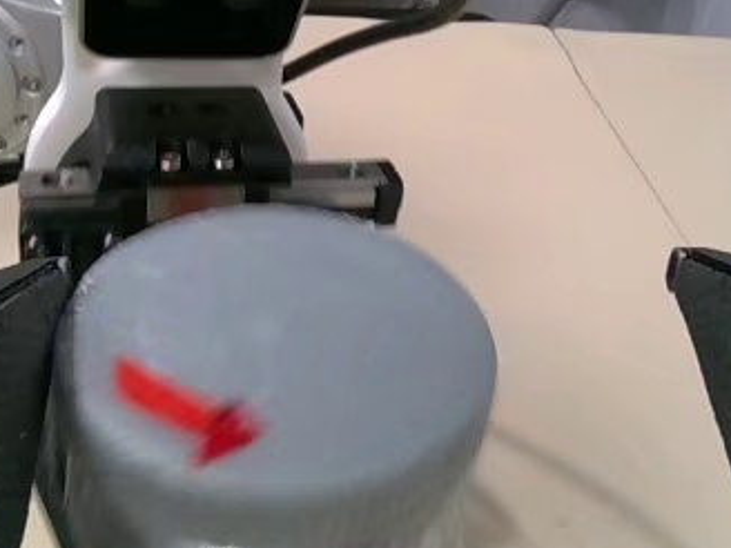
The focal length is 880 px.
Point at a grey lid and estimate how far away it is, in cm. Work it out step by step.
Position in the image: (301, 317)
Edges: (56, 376), (493, 376)
Span in the image = 493 - 56 = 437 px
Actual span: about 4.5 cm
Depth = focal length * actual span / span in the image = 880 * 4.5 / 437 = 9.1 cm
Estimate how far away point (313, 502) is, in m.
0.08
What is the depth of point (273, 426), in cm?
8.3
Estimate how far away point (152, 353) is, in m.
0.09
